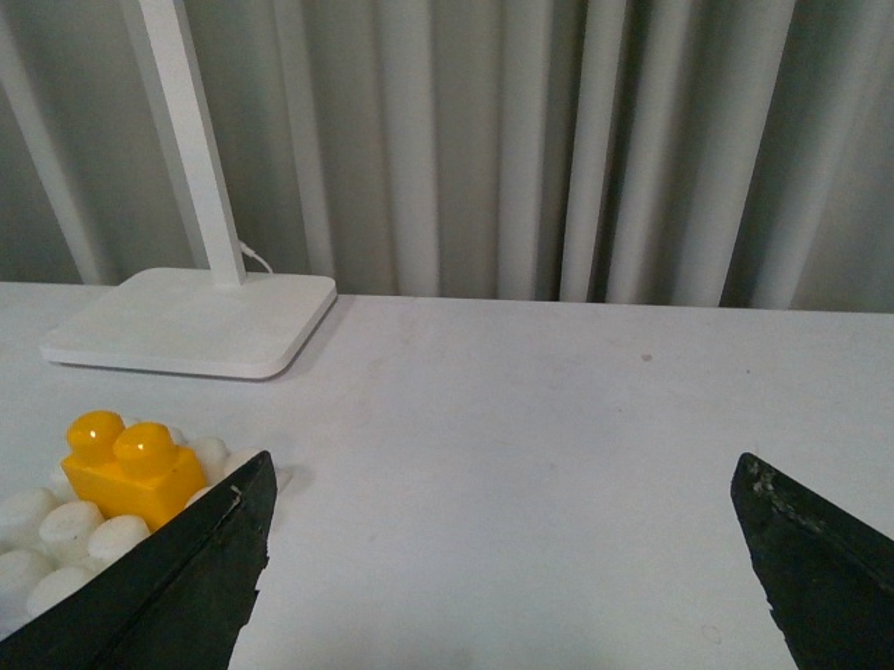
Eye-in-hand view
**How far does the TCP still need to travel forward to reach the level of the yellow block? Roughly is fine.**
It's 12 cm.

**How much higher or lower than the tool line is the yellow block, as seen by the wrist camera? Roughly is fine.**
11 cm down in the wrist view.

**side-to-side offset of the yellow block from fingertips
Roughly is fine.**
About 16 cm left.

